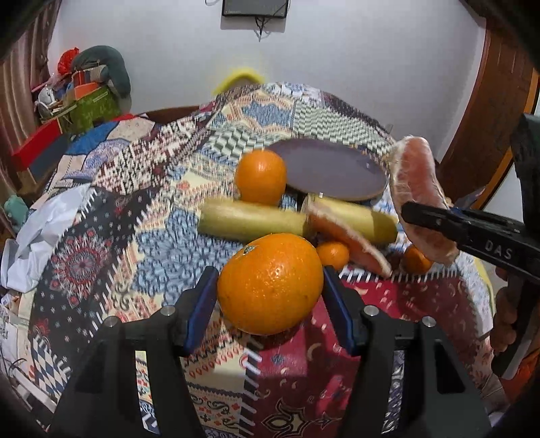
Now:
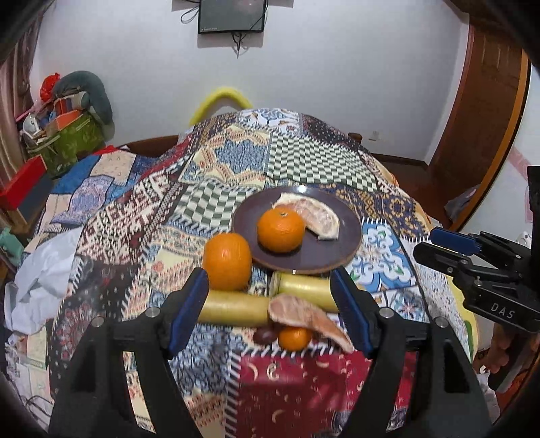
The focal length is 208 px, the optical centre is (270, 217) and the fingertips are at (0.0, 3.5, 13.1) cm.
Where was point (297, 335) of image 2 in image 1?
[335, 252]
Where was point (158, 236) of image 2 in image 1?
[186, 160]
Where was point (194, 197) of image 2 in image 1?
[224, 136]
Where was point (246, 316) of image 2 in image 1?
[281, 229]
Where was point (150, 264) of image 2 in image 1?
[175, 182]
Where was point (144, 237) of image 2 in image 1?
[170, 164]
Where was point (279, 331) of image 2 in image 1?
[316, 245]
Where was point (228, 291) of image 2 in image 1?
[261, 205]
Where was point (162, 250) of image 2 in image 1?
[190, 172]
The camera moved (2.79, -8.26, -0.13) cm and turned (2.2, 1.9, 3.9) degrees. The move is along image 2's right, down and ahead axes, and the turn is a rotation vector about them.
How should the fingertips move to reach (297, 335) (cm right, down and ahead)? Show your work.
In image 1: (335, 252)
Lens distortion: too large to triangulate
Estimated depth ≈ 17.7 cm
Right of the camera ≈ 2.6 cm
Down from the camera ≈ 11.5 cm
Offset = (right, down, depth) − fingertips = (2.6, 11.5, 17.7) − (0.0, 3.5, 13.1) = (2.6, 8.0, 4.6) cm
Between the fingers? no
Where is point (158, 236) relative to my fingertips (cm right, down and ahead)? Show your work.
In image 1: (186, 160)
Lens distortion: too large to triangulate
Estimated depth ≈ 25.5 cm
Right of the camera ≈ -15.3 cm
Down from the camera ≈ 2.6 cm
Offset = (right, down, depth) − fingertips = (-15.3, 2.6, 25.5) − (0.0, 3.5, 13.1) = (-15.3, -0.9, 12.4) cm
Between the fingers? no
